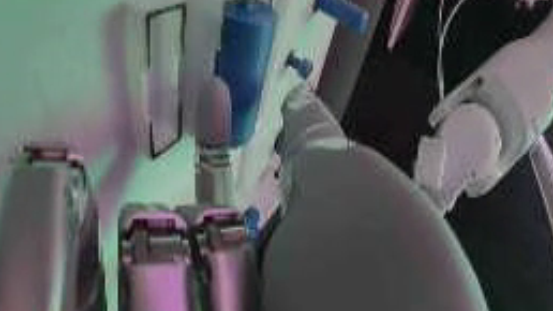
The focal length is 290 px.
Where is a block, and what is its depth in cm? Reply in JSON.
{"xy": [245, 61], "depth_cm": 12.2}
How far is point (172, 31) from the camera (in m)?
0.099
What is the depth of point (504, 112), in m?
0.273
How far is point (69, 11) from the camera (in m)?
0.072
